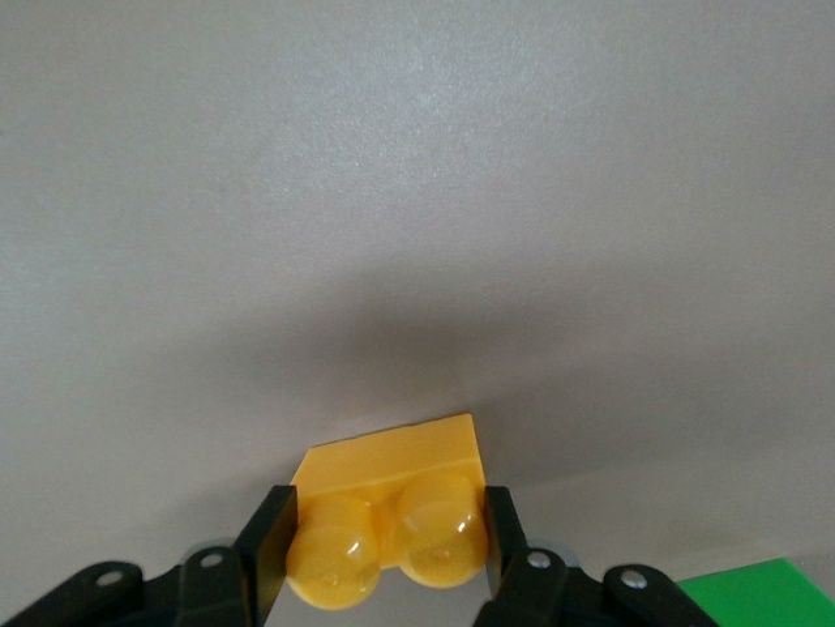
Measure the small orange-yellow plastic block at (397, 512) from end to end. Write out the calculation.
Physical size ~ 5.4 cm
Opposite edges: (297, 532), (484, 495)
Size in the image = sqrt((484 - 297)**2 + (532 - 495)**2) = 191 px
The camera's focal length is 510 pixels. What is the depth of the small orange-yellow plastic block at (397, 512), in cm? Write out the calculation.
Distance = focal length * physical size / size in the image = 510 * 5.4 / 191 = 14.4 cm
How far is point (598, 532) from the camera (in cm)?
19.3
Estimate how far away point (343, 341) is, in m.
0.178
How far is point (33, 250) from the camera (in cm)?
17.1
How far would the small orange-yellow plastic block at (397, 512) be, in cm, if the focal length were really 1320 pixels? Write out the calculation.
Distance = focal length * physical size / size in the image = 1320 * 5.4 / 191 = 37.3 cm
